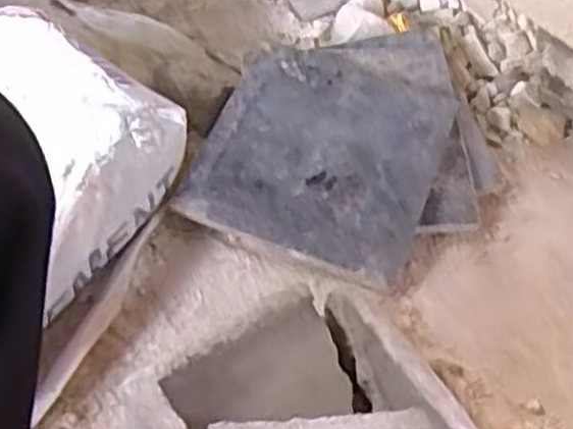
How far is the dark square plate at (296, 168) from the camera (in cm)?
89.0
